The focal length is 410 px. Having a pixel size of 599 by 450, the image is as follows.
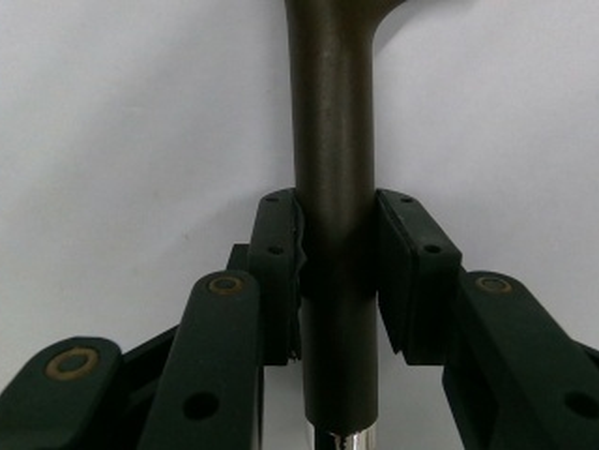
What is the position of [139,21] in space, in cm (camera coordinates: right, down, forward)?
(-3.9, -5.0, 10.1)

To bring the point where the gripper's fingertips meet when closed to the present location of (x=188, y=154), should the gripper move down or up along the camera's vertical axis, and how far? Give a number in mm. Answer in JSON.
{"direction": "up", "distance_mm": 20}

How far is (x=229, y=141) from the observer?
106 mm

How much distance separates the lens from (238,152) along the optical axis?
0.106 meters

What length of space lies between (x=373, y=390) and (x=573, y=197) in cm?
7.4

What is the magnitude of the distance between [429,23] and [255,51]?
0.044 m

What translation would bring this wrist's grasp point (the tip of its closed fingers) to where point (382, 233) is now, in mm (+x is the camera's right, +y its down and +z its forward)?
(5, 0, -25)

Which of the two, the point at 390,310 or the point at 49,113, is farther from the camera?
the point at 49,113

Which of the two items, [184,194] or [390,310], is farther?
[184,194]

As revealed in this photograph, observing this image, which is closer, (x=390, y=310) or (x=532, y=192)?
(x=390, y=310)

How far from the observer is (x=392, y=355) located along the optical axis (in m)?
0.117

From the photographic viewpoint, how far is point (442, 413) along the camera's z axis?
0.120m

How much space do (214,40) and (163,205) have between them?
44 millimetres

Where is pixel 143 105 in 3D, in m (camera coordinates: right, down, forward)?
(-0.040, -0.030, 0.105)

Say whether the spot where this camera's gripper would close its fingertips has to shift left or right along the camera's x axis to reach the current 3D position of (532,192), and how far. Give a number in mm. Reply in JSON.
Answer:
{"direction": "right", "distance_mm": 50}

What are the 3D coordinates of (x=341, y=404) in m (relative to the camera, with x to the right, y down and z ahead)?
(0.009, 0.039, 0.089)

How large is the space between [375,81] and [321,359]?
2.70 inches

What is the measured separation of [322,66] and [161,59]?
0.152ft

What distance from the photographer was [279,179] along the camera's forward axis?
4.23 inches

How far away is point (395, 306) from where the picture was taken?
0.264 feet

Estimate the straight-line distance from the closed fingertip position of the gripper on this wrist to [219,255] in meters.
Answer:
0.035

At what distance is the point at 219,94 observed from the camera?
10.4cm

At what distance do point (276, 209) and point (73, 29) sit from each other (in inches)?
2.73

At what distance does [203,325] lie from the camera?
0.204ft

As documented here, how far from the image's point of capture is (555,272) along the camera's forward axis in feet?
0.363
